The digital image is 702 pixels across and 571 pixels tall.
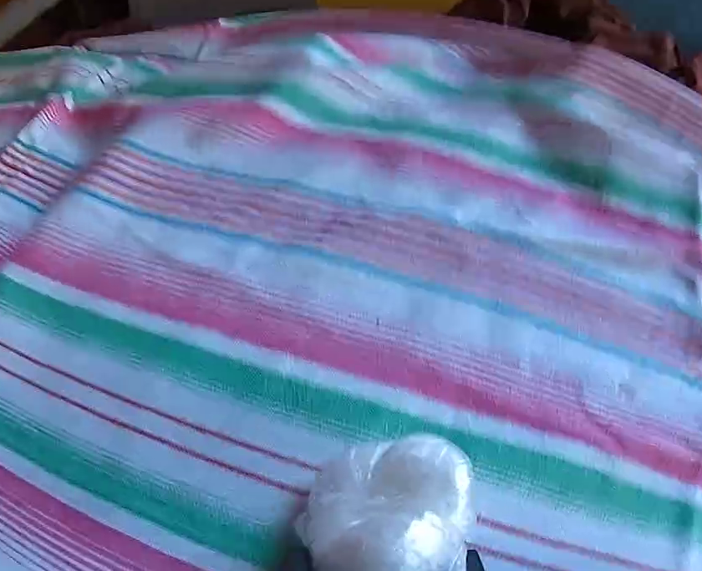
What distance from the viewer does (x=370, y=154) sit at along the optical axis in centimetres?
21.6

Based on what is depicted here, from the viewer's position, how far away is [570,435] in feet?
0.467

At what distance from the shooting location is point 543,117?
22.8 cm

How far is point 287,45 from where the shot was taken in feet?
0.828

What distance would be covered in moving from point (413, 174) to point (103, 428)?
0.149 metres

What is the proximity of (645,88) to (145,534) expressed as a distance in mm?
302

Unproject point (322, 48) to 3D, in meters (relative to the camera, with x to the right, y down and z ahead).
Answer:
(-0.016, -0.127, 0.250)

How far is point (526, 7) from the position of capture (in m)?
0.382

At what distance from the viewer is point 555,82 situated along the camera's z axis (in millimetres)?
241

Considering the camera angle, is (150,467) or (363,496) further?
(150,467)

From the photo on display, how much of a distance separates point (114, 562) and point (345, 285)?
11.5cm

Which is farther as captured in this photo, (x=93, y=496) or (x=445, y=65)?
(x=445, y=65)

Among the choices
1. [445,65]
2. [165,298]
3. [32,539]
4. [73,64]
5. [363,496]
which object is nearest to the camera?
[363,496]

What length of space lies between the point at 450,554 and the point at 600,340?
0.358 ft

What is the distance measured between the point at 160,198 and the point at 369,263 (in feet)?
0.305

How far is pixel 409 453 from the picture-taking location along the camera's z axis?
0.329 feet

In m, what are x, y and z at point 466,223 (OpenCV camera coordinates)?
(0.043, -0.025, 0.192)

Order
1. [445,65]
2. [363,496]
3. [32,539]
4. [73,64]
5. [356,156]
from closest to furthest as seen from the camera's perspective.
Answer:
[363,496]
[32,539]
[356,156]
[445,65]
[73,64]

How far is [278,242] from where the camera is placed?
18.7 cm

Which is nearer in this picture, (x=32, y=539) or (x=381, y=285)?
(x=32, y=539)

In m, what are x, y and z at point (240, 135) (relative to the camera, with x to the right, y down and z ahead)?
(-0.049, -0.069, 0.222)

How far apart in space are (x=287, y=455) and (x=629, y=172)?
186 mm

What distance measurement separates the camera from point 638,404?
0.486ft
